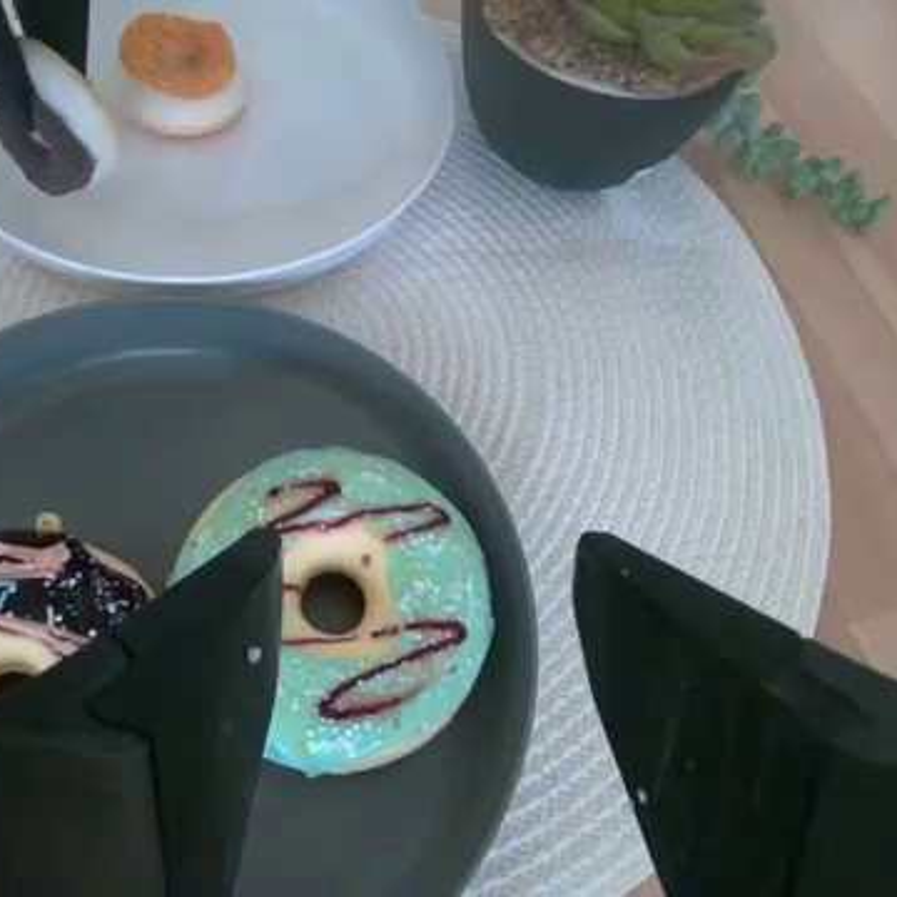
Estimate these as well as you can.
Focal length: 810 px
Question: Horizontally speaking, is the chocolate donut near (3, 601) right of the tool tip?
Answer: no

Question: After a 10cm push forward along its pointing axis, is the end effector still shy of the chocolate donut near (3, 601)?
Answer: no

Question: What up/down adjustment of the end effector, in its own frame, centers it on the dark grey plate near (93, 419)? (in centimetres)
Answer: down: 2.2

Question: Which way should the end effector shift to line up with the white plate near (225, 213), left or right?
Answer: left

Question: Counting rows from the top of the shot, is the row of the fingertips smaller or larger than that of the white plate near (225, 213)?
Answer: larger

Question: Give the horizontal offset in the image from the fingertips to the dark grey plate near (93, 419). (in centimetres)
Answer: left: 9.1

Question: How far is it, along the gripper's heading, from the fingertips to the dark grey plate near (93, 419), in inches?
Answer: 5.3

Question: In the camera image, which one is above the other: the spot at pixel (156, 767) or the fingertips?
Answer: the fingertips

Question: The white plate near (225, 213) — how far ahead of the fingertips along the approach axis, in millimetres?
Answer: 205

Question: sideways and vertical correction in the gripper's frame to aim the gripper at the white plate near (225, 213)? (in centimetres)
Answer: left: 5.9 and up: 3.2

